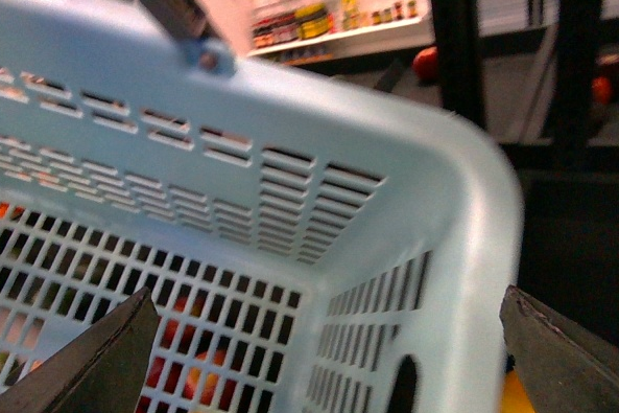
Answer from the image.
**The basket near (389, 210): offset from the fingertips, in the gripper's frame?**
right 4.1 cm, down 3.2 cm, forward 9.4 cm

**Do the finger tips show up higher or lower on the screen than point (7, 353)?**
higher

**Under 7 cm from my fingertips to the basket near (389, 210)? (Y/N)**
N

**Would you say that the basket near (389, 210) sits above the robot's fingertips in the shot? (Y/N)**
Y

